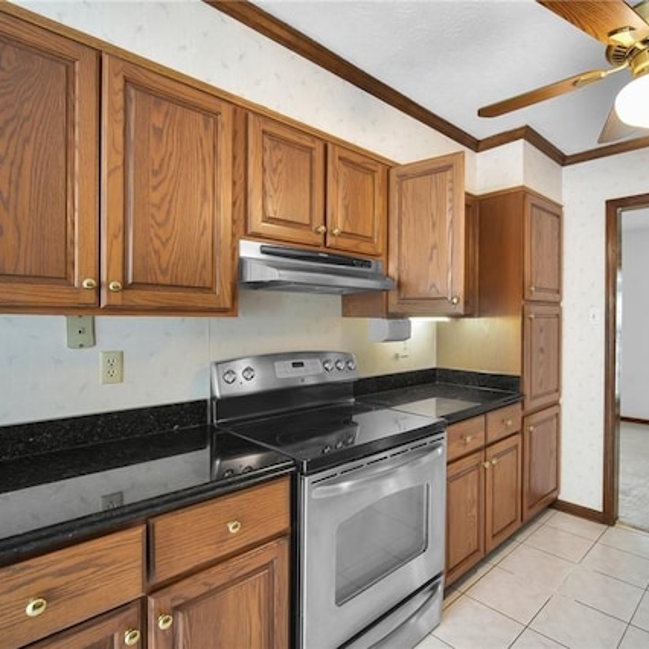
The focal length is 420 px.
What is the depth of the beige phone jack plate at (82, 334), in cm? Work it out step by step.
Endpoints: (80, 315), (80, 349)
Real size ~ 11.2 cm
Apparent size = 349 - 315 = 34 px
Distance = focal length * real size / apparent size = 420 * 11.2 / 34 = 138.4 cm
